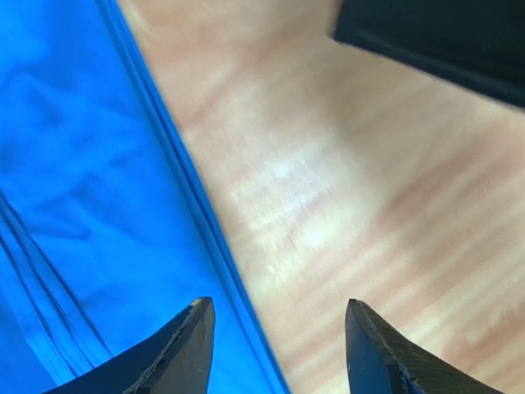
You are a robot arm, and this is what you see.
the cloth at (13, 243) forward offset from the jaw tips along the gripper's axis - 5.3 cm
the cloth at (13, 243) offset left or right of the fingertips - 11.6 cm left
